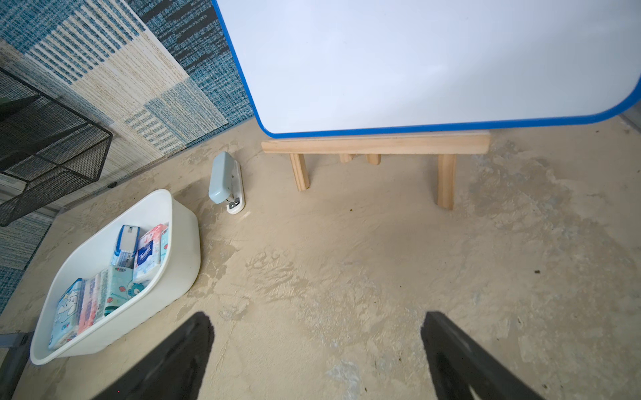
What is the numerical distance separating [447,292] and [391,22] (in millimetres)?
216

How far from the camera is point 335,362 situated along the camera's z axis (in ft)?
0.711

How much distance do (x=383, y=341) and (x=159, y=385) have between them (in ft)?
0.638

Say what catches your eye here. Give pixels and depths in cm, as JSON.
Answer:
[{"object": "box wall", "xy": [156, 301], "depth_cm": 29.6}]

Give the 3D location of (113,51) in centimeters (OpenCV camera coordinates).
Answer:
(-35.7, -24.1, 39.5)

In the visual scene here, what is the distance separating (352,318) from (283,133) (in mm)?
204

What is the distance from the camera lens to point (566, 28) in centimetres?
12.9

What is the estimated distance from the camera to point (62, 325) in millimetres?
315

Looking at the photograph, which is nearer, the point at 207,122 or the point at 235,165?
the point at 235,165

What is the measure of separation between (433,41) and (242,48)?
0.174 meters

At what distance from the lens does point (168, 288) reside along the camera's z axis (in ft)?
0.971

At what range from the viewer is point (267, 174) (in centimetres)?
37.8

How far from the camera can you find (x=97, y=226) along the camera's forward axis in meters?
0.530

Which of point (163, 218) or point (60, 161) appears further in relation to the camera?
point (60, 161)

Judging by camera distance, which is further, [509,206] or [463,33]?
[509,206]

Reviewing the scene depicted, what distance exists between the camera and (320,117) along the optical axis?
232 mm

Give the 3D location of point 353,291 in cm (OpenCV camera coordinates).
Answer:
(4.0, 9.3, 24.0)

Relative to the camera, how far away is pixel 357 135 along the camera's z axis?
8.84 inches
